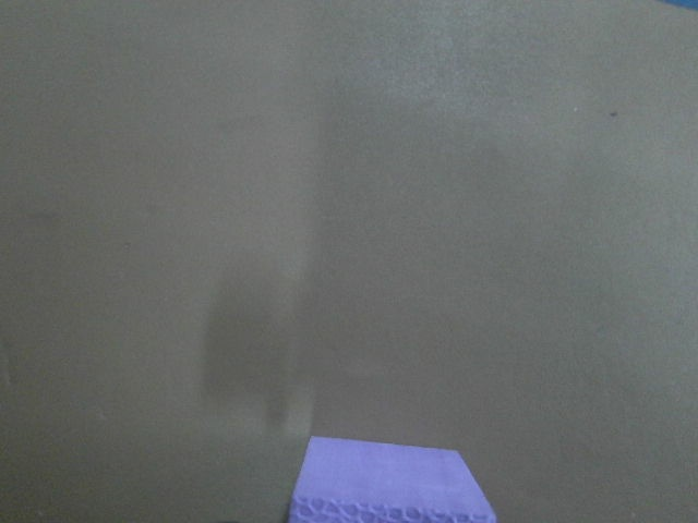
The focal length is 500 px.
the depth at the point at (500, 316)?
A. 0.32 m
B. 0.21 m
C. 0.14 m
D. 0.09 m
B
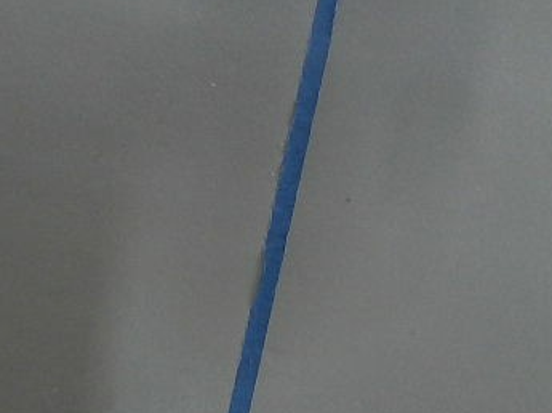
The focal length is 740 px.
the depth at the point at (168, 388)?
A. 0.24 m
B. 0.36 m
B
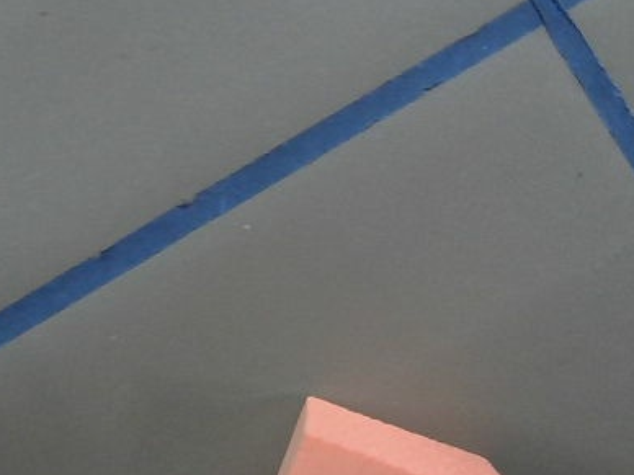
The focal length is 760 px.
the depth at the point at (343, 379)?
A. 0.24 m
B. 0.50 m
A
